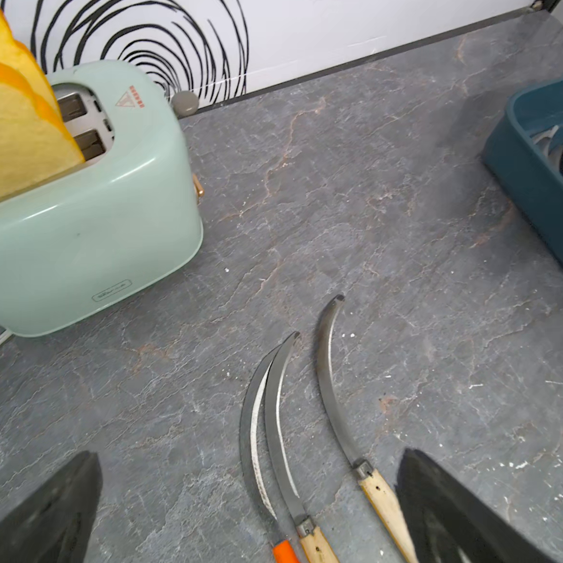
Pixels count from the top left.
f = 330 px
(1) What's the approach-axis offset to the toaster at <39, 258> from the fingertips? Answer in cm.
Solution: About 16.2 cm
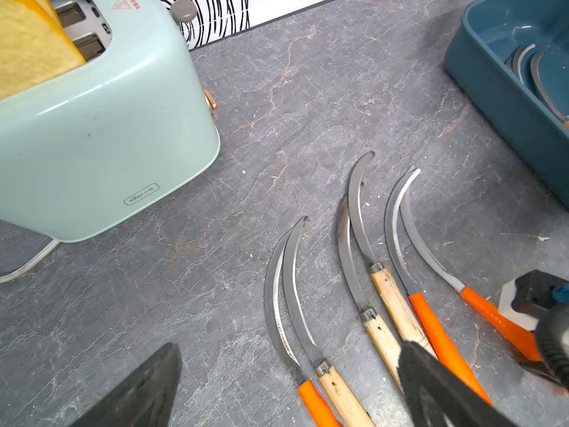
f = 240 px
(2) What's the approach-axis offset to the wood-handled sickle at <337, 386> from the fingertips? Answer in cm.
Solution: About 7.9 cm
